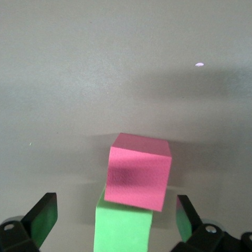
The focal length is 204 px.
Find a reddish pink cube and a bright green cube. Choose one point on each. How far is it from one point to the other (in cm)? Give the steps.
Reddish pink cube: pixel (139, 170), depth ≈ 20.0 cm
Bright green cube: pixel (121, 228), depth ≈ 21.6 cm
Difference in the image plane ≈ 6.8 cm
Depth difference = 21.6 − 20.0 = 1.6 cm
Distance = √(difference in the image plane² + depth difference²) = √(6.8² + 1.6²) = 7.0 cm
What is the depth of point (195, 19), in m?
0.22
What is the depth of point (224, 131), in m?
0.24
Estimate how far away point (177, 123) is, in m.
0.24
